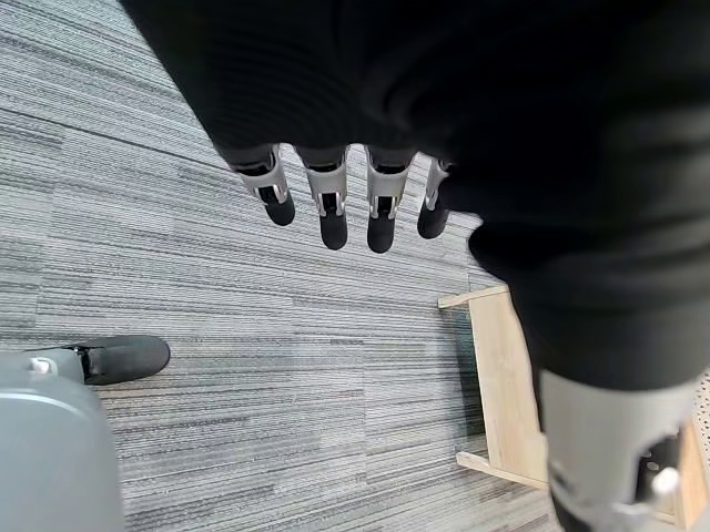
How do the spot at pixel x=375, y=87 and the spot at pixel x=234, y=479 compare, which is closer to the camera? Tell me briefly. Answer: The spot at pixel x=375, y=87 sits closer.
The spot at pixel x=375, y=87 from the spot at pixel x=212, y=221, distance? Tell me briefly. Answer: The distance is about 23.7 inches.
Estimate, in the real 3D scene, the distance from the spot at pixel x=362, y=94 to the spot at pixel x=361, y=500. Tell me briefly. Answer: ~30.9 inches
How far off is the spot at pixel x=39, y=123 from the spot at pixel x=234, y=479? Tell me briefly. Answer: 24.0 inches
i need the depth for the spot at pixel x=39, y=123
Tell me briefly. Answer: 19.5 inches from the camera.
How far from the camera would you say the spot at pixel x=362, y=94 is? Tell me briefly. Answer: Estimated at 2.6 inches.
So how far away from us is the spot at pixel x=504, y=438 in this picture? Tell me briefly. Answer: Estimated at 30.1 inches.
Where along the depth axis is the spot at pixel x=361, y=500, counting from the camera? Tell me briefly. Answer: The camera is 27.5 inches from the spot at pixel x=361, y=500.
